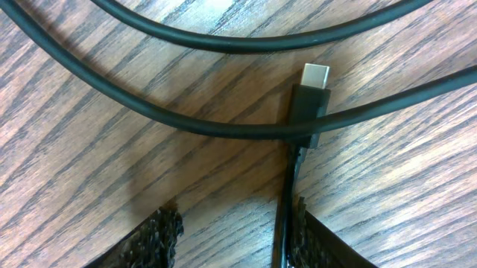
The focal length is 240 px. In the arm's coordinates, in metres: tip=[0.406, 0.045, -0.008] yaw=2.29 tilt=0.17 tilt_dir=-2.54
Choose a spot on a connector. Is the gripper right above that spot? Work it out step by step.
Connector: at (310, 95)
Going straight down, the gripper lands at: (235, 215)
Offset right in the image ≈ 0.024 m
Offset up in the image ≈ 0.049 m
Image right, in the arm's axes = (cos(yaw), sin(yaw)) = (cos(2.29), sin(2.29)) = (-0.659, 0.752)
Image up, in the arm's axes = (-sin(yaw), cos(yaw)) = (-0.752, -0.659)
Move = offset right × image right + offset up × image up = 0.024 × (-0.659, 0.752) + 0.049 × (-0.752, -0.659) = (-0.053, -0.014) m
New position = tip + move = (0.406, 0.045) + (-0.053, -0.014) = (0.353, 0.031) m
Length of the move = √((-0.053)² + (-0.014)²) = 0.055 m
Lined up (within 0.02 m)? 0.055 ≥ 0.02, so no
